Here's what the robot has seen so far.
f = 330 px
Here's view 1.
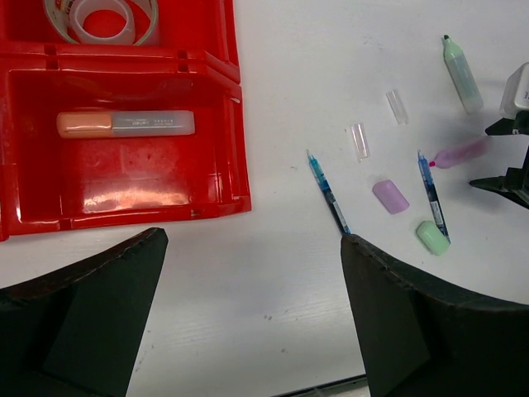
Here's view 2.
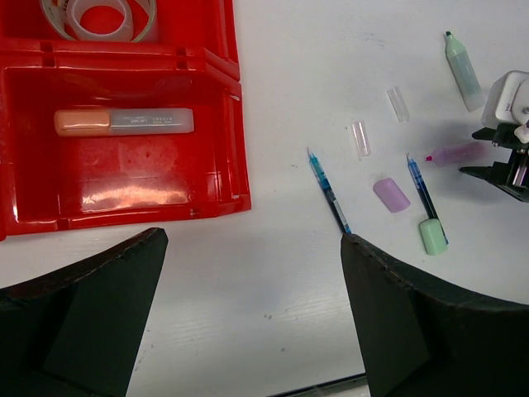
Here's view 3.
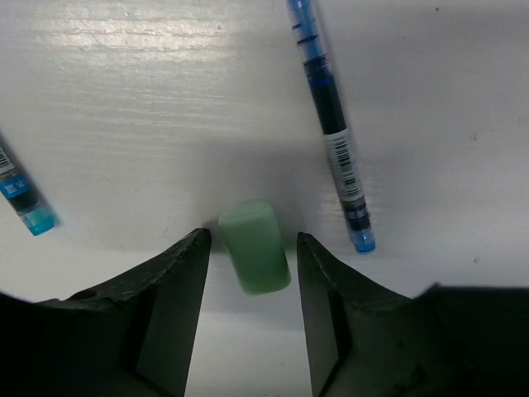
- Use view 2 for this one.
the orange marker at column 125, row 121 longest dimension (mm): 114
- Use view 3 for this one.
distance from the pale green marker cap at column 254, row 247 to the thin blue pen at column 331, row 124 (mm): 57
